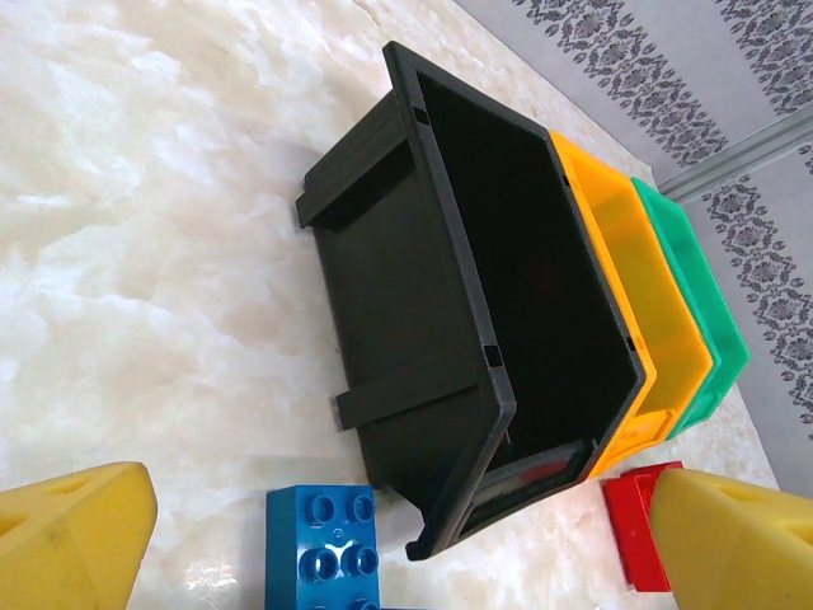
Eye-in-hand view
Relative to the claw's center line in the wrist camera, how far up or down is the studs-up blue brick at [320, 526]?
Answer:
Down by 59mm.
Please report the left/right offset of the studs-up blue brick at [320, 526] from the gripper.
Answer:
Left by 26mm.
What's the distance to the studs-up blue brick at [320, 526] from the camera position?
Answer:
157mm.
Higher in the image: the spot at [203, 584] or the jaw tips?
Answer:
The jaw tips.
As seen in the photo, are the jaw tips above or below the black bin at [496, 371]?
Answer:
Below.
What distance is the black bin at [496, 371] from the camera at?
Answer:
150mm.
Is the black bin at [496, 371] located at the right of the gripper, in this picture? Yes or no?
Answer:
Yes.
